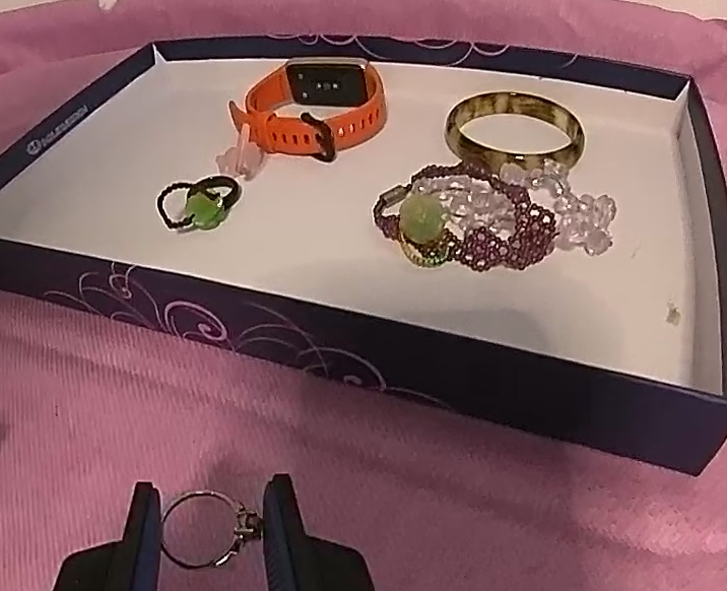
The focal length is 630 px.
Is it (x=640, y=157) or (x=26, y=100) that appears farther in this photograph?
(x=26, y=100)

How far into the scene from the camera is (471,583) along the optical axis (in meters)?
0.134

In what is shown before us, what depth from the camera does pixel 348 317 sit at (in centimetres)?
15.8

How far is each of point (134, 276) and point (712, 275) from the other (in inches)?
7.35

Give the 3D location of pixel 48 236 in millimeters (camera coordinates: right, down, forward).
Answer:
(-135, -28, 245)

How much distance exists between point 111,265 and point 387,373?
90 mm

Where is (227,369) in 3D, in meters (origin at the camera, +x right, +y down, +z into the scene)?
(-0.042, 0.023, 0.187)

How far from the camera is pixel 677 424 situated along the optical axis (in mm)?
138

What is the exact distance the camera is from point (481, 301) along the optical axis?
20.0cm

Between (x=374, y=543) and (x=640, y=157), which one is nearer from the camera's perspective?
(x=374, y=543)

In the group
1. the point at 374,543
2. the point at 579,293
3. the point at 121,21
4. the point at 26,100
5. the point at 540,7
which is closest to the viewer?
the point at 374,543

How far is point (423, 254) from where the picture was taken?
21.4 cm

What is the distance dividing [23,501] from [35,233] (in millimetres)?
138

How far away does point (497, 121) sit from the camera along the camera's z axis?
11.05 inches

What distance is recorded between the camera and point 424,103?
0.972 feet

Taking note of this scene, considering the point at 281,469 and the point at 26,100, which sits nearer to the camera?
the point at 281,469

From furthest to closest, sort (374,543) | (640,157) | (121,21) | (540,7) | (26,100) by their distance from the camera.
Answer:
1. (121,21)
2. (26,100)
3. (540,7)
4. (640,157)
5. (374,543)

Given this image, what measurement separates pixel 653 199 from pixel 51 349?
9.39 inches

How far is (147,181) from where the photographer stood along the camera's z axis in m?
0.268

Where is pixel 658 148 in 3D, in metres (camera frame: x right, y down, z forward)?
(0.138, -0.067, 0.259)

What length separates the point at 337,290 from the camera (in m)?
0.208

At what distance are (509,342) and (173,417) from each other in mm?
104

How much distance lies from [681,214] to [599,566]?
0.150 meters
